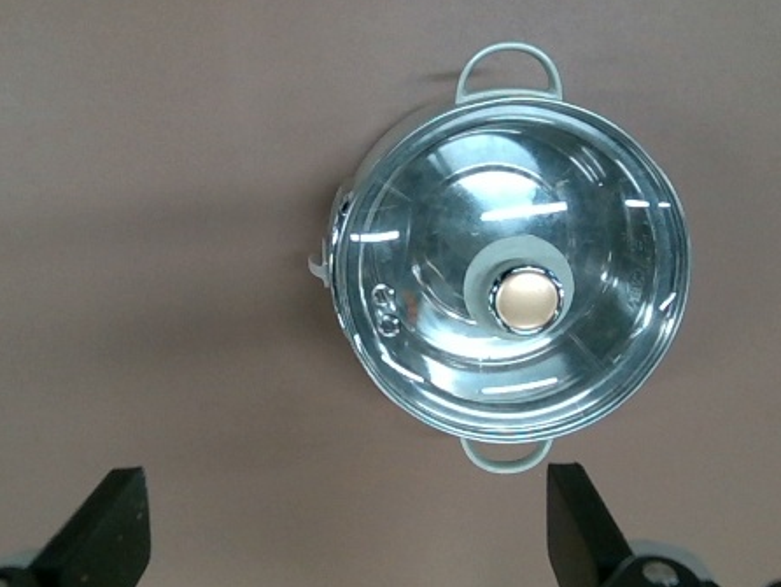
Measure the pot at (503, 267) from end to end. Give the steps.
True size ≈ 25.0 cm
Endpoints: (382, 139), (635, 392)
Size in the image = √((635 − 382)² + (392 − 139)²) = 358 px
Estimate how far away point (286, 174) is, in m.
0.585
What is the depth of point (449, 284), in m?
0.560
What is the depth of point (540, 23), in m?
0.563
